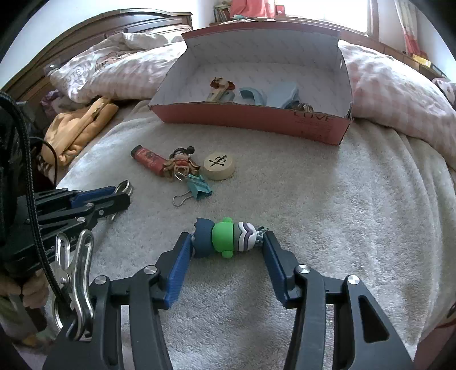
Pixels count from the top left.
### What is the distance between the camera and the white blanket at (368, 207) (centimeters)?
12.6

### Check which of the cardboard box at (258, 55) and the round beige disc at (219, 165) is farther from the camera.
cardboard box

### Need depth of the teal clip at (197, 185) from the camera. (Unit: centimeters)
15.6

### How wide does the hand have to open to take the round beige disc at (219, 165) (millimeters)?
28

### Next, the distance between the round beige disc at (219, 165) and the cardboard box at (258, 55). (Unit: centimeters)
24.5

